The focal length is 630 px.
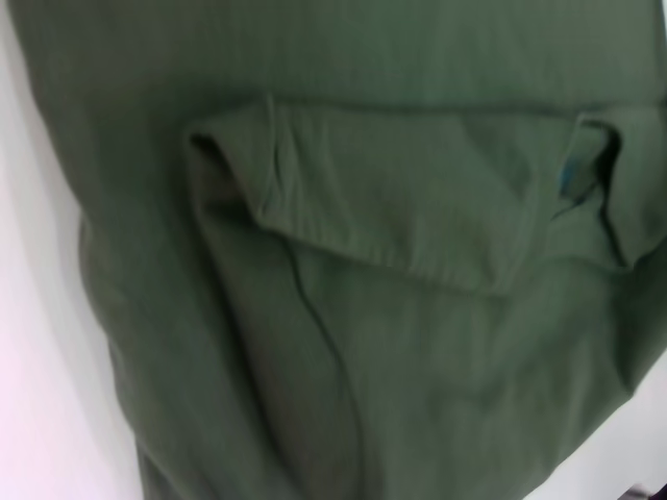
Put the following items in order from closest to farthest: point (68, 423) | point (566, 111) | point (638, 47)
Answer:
point (68, 423) → point (566, 111) → point (638, 47)

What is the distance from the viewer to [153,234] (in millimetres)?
176

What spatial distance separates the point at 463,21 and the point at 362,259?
0.439ft

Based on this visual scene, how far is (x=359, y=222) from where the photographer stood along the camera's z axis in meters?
0.23

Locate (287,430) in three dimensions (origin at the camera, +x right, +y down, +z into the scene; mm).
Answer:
(-13, 59, 213)

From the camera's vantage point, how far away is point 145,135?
6.87 inches

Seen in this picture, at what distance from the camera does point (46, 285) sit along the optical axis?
15.9cm

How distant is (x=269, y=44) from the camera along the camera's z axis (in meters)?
0.21

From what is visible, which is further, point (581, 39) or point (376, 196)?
point (581, 39)

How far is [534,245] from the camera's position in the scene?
1.106ft

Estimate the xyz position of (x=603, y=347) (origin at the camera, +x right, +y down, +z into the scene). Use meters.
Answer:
(0.179, 0.060, 0.414)

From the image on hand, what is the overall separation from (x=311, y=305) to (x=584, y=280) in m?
0.24

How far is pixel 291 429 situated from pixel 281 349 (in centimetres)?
2.9

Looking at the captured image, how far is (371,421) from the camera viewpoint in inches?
9.57

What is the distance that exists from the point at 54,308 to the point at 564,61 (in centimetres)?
32.6

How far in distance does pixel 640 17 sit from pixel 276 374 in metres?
0.42

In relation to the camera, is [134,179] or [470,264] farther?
[470,264]

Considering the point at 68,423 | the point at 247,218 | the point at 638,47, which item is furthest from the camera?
the point at 638,47

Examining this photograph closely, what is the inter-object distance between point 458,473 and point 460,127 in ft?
0.51

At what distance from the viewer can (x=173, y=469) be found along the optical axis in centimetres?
18.0

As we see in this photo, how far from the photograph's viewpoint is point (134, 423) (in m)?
0.17

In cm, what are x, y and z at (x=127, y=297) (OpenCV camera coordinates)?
(-5.3, 1.2, 16.9)

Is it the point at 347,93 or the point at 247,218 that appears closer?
the point at 247,218
